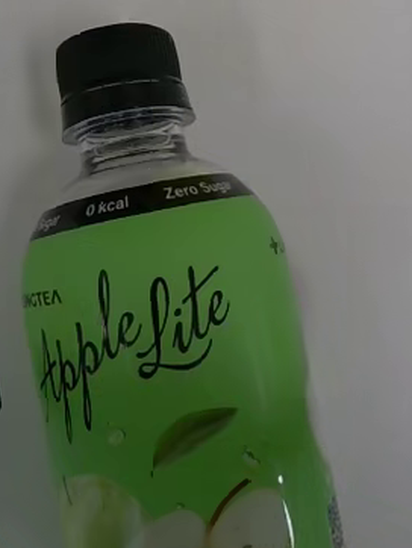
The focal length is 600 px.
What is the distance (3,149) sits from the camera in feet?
0.54

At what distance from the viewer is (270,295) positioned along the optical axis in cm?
12.6

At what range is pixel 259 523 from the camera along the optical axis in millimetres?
121

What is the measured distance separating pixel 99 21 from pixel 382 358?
13.9cm

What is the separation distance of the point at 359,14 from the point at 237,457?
15.8 cm

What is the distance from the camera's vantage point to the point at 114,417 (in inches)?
4.67

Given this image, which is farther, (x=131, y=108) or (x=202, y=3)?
(x=202, y=3)

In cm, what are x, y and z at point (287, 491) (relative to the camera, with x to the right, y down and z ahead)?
(1.6, 4.3, 12.4)

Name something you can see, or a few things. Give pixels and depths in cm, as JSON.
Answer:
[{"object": "bottle", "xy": [174, 401], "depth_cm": 11.7}]

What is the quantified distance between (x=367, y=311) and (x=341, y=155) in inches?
2.06

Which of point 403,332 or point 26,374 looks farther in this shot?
point 403,332

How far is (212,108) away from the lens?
18.3 centimetres

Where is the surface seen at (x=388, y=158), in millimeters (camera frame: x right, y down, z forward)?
(63, -40, 200)

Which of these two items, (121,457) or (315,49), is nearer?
(121,457)

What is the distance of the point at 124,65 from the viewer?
132mm

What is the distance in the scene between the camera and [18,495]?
16.4cm

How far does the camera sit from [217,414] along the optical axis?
118 millimetres

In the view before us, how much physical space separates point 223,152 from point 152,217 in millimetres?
72
